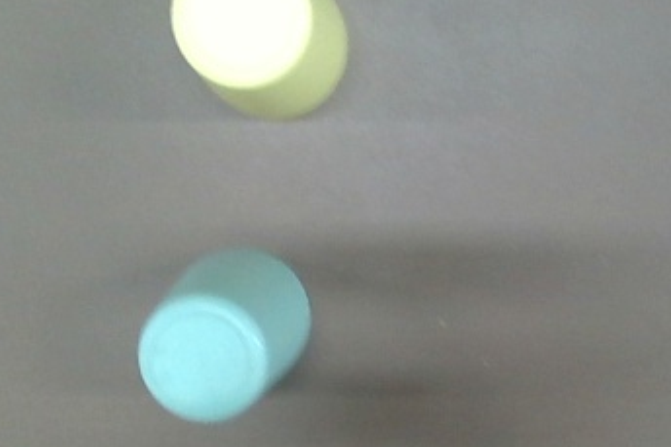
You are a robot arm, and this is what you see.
[request] With the gripper opened to 5 inches, will the blue cup near [229, 328] fit between the fingers?
[A] No
[B] Yes
[reply] [B] Yes
[request] From this vantage point, how far off is the blue cup near [229, 328]?
[A] 5.6 inches
[B] 12.3 inches
[reply] [B] 12.3 inches
